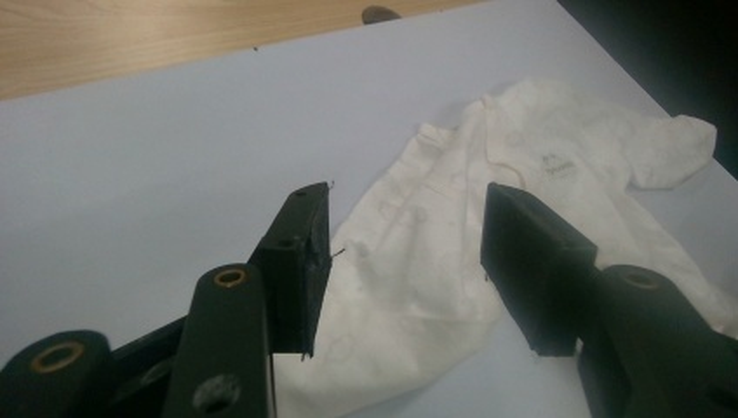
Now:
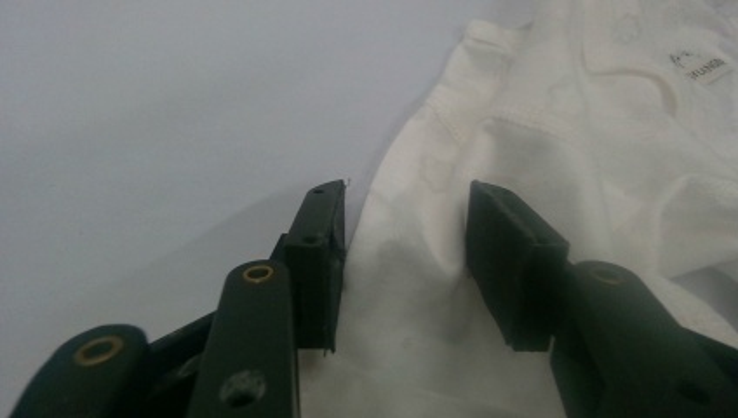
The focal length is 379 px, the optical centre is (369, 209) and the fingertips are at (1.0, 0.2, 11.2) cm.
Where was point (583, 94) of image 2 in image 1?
[469, 180]
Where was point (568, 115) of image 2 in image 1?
[458, 190]
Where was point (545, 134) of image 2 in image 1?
[446, 198]
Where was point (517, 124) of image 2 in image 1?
[434, 190]
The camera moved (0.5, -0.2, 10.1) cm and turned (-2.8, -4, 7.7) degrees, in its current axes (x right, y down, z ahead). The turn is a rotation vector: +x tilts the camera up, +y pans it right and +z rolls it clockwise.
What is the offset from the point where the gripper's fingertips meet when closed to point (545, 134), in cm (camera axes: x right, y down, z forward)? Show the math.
Match in image 1: (446, 198)
Lens distortion: small
Corrected for the turn = (446, 198) rotated by (2.8, 4, -7.7) degrees = (471, 167)
Disparity in x = 471 − 545 = -74 px
Pixels from centre = 471 − 369 = 102 px
Depth = (focal length × move right − pixels from centre × move ahead) ÷ disparity = (379 × 0.5 − 102 × 10.1) ÷ (-74) = (189.5 − 1030.2) ÷ (-74) = -840.7 ÷ (-74) = 11.4 cm
Right of the camera = (x − centre x) × depth ÷ focal length = (545 − 369) × 11.4 ÷ 379 = 5.3 cm
Down from the camera = (y − centre y) × depth ÷ focal length = (134 − 209) × 11.4 ÷ 379 = -2.3 cm
From the fingertips = (right, down, depth) − fingertips = (5.3, -2.3, 11.4) − (1.0, 0.2, 11.2) = (4.3, -2.5, 0.2) cm
Would closing now pinch that exact spot? no
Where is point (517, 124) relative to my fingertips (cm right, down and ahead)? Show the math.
Match in image 1: (434, 190)
Lens distortion: small
Corrected for the turn = (434, 190) rotated by (2.8, 4, -7.7) degrees = (457, 161)
Disparity in x = 457 − 517 = -60 px
Pixels from centre = 457 − 369 = 88 px
Depth = (focal length × move right − pixels from centre × move ahead) ÷ disparity = (379 × 0.5 − 88 × 10.1) ÷ (-60) = (189.5 − 888.8) ÷ (-60) = -699.3 ÷ (-60) = 11.7 cm
Right of the camera = (x − centre x) × depth ÷ focal length = (517 − 369) × 11.7 ÷ 379 = 4.6 cm
Down from the camera = (y − centre y) × depth ÷ focal length = (124 − 209) × 11.7 ÷ 379 = -2.6 cm
From the fingertips = (right, down, depth) − fingertips = (4.6, -2.6, 11.7) − (1.0, 0.2, 11.2) = (3.6, -2.8, 0.5) cm
Would closing now pinch that exact spot? no
